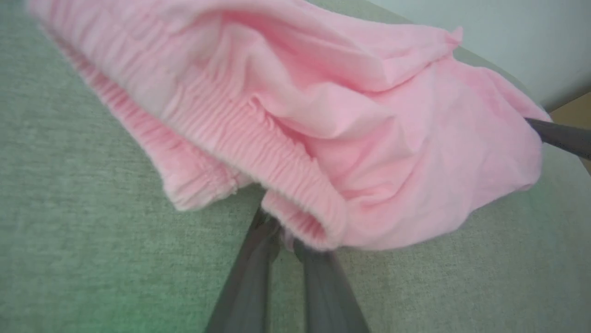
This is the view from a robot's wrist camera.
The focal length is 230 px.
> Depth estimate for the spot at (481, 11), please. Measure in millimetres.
It's 463 mm away.
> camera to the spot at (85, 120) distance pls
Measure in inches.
Roughly 3.5 in from the viewpoint.
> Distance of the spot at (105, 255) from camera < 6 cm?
No
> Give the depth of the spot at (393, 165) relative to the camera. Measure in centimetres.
Estimated at 10.1 cm.
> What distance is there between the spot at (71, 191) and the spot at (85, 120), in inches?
About 1.2 in.
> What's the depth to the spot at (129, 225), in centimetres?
Depth: 8.2 cm.
